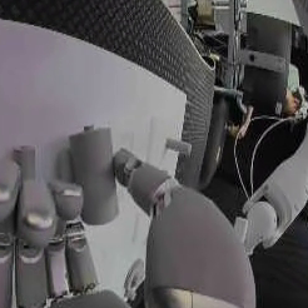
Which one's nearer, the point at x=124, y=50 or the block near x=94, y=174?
the block near x=94, y=174
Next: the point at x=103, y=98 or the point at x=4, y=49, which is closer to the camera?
the point at x=4, y=49
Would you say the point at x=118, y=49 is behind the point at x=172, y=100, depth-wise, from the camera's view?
no
